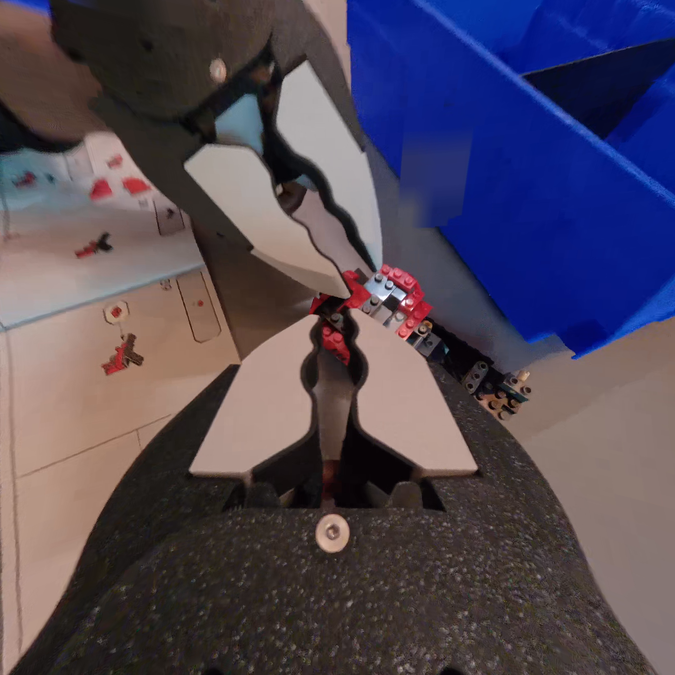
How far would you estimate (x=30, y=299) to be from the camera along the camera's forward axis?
178 mm

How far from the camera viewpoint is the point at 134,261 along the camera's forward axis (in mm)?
193

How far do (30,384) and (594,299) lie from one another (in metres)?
0.29

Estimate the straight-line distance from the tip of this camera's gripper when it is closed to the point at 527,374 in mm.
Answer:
116

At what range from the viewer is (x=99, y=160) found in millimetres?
233

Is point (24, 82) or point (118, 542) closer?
point (118, 542)

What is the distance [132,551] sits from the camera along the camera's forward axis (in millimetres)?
51

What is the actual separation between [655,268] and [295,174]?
0.509 ft

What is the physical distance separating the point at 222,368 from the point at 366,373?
0.11 meters

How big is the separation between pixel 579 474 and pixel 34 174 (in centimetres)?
43.1

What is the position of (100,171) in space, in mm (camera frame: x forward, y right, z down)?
(229, -192, -135)

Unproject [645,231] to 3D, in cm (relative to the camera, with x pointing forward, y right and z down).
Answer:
(9.8, 10.7, -3.7)

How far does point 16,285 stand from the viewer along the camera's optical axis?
182 millimetres

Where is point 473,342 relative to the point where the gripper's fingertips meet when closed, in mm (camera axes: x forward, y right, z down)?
(42, 90, 13)

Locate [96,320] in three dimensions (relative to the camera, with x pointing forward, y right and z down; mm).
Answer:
(179, -152, -11)

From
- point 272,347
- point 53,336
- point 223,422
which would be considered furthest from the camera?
point 53,336

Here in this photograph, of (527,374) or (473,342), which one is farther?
(473,342)

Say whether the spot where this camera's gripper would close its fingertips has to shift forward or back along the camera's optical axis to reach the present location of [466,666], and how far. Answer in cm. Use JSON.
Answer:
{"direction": "back", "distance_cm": 10.7}

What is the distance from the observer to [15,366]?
0.542ft

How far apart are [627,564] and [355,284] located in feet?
0.65

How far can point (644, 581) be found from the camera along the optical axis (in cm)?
13.7

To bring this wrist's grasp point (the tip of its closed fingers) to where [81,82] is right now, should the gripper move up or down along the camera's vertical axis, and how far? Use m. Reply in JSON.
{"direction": "up", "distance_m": 0.120}

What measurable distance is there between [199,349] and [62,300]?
0.10 m

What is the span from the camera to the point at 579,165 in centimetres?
10.8

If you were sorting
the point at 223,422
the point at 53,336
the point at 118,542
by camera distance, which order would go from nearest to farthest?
the point at 118,542
the point at 223,422
the point at 53,336

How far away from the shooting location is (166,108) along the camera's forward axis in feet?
0.35

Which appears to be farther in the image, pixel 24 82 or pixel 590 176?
pixel 24 82
